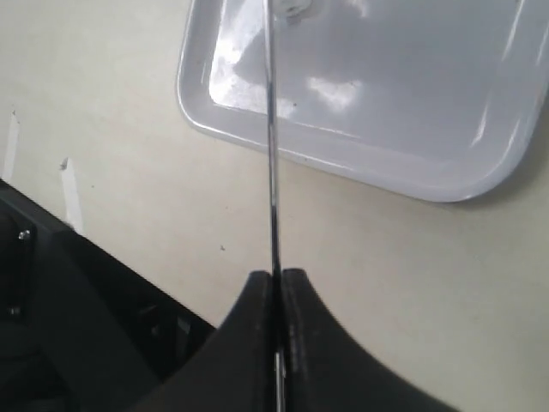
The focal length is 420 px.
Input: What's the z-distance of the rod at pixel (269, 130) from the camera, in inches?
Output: It's 9.0 in away.
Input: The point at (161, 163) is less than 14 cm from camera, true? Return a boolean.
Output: false
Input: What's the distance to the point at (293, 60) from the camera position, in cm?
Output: Looks like 22.5 cm.
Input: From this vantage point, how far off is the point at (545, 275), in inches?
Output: Somewhere near 6.3 in.
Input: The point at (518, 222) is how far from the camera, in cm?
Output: I'd estimate 16.6 cm.
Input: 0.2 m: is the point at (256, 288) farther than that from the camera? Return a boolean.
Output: false
